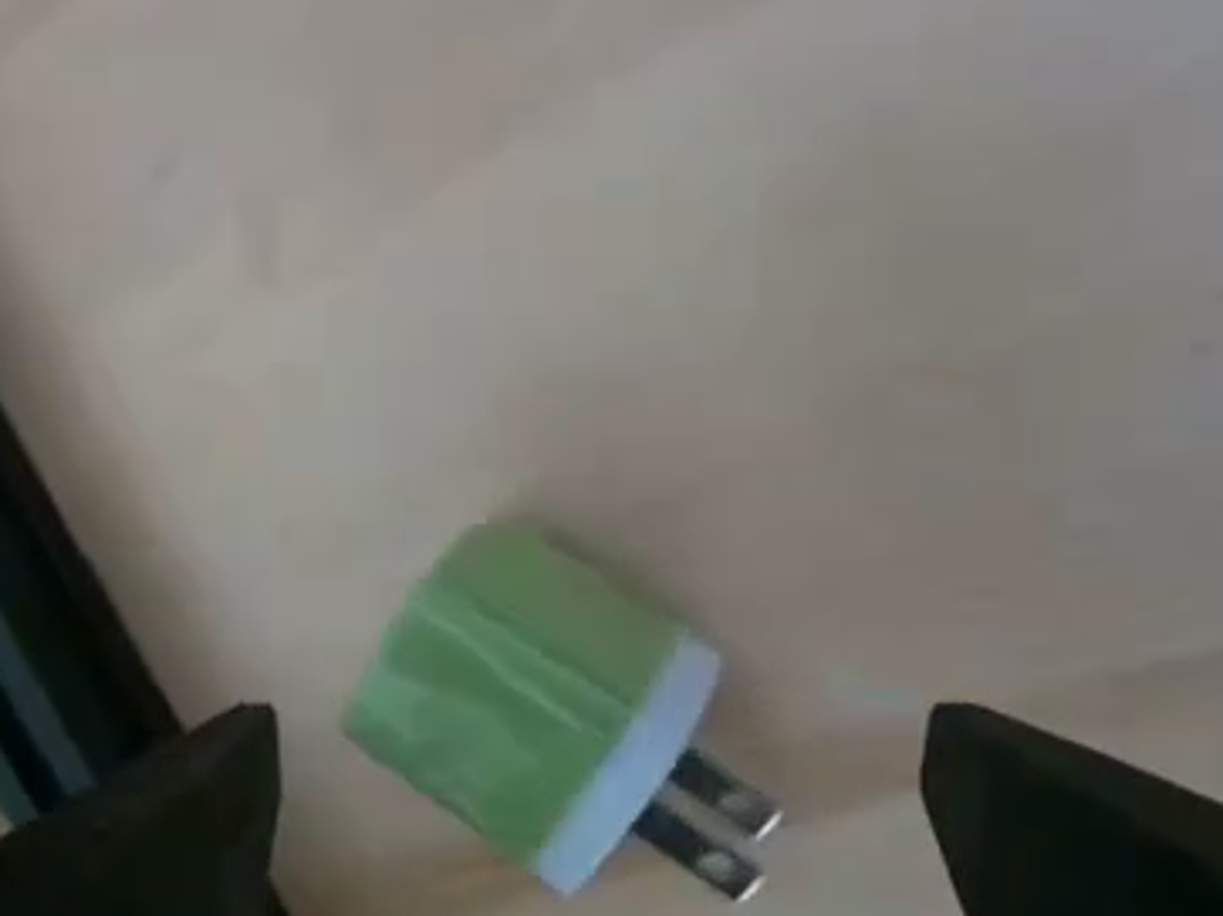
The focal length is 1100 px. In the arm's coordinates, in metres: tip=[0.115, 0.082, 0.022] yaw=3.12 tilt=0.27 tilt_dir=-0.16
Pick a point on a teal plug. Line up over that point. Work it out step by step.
Teal plug: at (535, 691)
Where the gripper would land: (596, 742)
Error right in the picture ≈ -0.006 m
Error up in the picture ≈ 0.006 m
Picture right, in the arm's axes = (cos(yaw), sin(yaw)) = (cos(3.12), sin(3.12)) = (-1.000, 0.022)
Picture up, in the arm's axes = (-sin(yaw), cos(yaw)) = (-0.022, -1.000)
Move = error right * picture right + error up * picture up = -0.006 * (-1.000, 0.022) + 0.006 * (-0.022, -1.000) = (0.006, -0.006) m
Target = tip + move = (0.115, 0.082) + (0.006, -0.006) = (0.121, 0.076) m
Length of the move = sqrt(0.006^2 + (-0.006)^2) = 0.008 m
Lined up before the move (within 0.02 m)? 0.008 < 0.02, so yes
